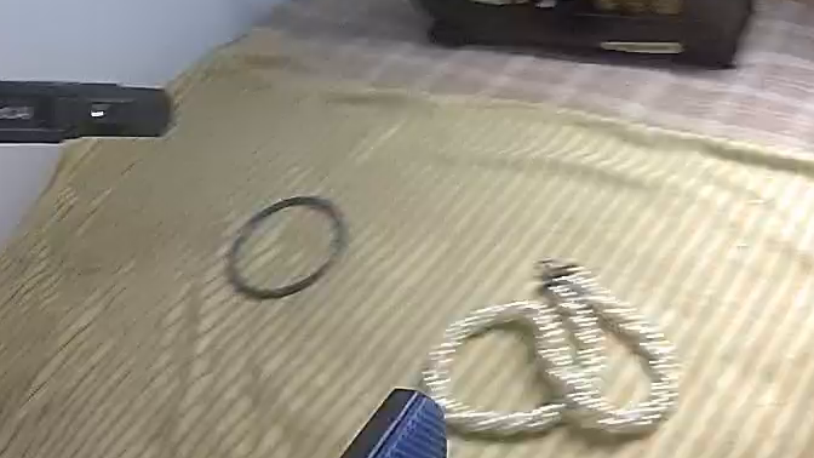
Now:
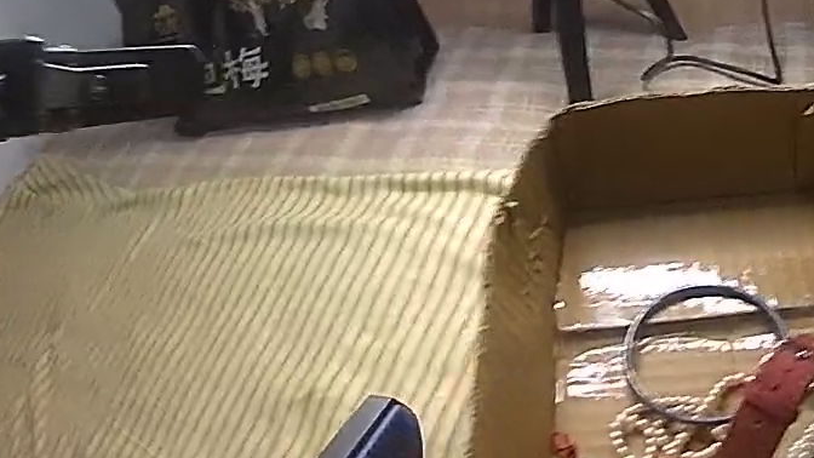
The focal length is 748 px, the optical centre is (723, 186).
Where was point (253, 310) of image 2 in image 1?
[520, 252]
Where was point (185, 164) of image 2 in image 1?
[442, 72]
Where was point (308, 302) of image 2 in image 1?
[594, 257]
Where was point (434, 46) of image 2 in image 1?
[751, 11]
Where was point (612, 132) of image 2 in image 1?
out of view
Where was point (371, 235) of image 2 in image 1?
[681, 199]
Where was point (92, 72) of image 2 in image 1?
moved
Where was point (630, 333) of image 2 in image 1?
out of view
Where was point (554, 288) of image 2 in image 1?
out of view
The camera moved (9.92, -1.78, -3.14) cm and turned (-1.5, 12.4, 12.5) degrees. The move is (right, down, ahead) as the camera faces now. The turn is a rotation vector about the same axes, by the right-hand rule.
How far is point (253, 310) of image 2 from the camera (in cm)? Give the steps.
In image 1: (520, 252)
Lens distortion: too large to triangulate
Depth by eye ≈ 34.7 cm
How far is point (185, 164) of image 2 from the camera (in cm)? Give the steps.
In image 1: (442, 72)
Lens distortion: too large to triangulate
Depth by eye ≈ 44.3 cm
